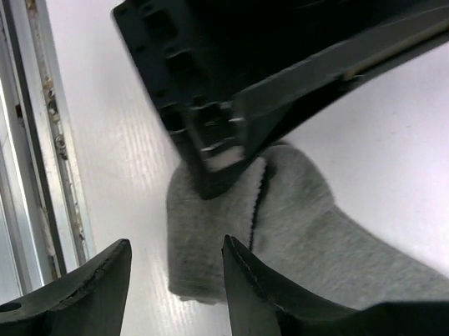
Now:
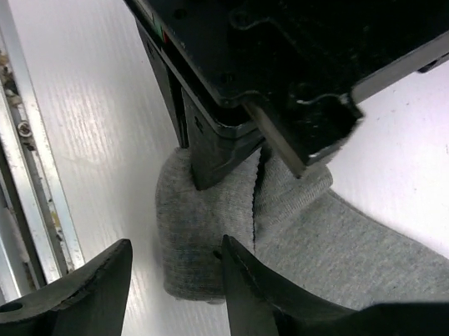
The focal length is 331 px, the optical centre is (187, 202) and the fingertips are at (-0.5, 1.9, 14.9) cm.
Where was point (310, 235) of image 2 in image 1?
[315, 252]
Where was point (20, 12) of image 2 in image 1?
[63, 47]
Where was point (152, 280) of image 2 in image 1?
[160, 282]
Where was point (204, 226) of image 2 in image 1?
[204, 230]
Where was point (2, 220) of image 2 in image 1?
[34, 217]
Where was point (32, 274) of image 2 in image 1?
[57, 268]
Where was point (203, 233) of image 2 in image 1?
[202, 236]
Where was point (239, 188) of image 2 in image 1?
[239, 199]
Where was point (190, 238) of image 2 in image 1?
[189, 239]
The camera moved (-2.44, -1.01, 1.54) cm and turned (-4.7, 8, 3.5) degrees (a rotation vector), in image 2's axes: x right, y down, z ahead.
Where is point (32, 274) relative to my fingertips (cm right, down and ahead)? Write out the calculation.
Match in image 1: (57, 268)
Lens distortion: small
Without the rotation = (57, 268) rotated by (4.7, -8, -3.5) degrees = (6, 253)
Disparity in x = 6 - 32 = -26 px
Pixels from centre = 6 - 187 = -181 px
Depth = (focal length * move right - pixels from centre * move ahead) / disparity = (331 * (-2.44) - (-181) * 1.54) / (-26) = (-807.64 - (-278.74)) / (-26) = -528.9 / (-26) = 20.3 cm
Right of the camera = (x - centre x) * depth / focal length = (32 - 187) * 20.3 / 331 = -9.5 cm
Down from the camera = (y - centre y) * depth / focal length = (274 - 202) * 20.3 / 331 = 4.4 cm
From the fingertips = (right, down, depth) - fingertips = (-9.5, 4.4, 20.3) - (-0.5, 1.9, 14.9) = (-9.0, 2.5, 5.4) cm
Would closing now pinch that exact spot? no
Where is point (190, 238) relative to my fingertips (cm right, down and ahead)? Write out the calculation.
Match in image 1: (189, 239)
Lens distortion: small
Without the rotation = (189, 239) rotated by (4.7, -8, -3.5) degrees = (144, 213)
Disparity in x = 144 - 190 = -46 px
Pixels from centre = 144 - 187 = -43 px
Depth = (focal length * move right - pixels from centre * move ahead) / disparity = (331 * (-2.44) - (-43) * 1.54) / (-46) = (-807.64 - (-66.22)) / (-46) = -741.42 / (-46) = 16.1 cm
Right of the camera = (x - centre x) * depth / focal length = (190 - 187) * 16.1 / 331 = 0.1 cm
Down from the camera = (y - centre y) * depth / focal length = (238 - 202) * 16.1 / 331 = 1.8 cm
From the fingertips = (right, down, depth) - fingertips = (0.1, 1.8, 16.1) - (-0.5, 1.9, 14.9) = (0.6, -0.1, 1.2) cm
Would closing now pinch that exact spot? maybe
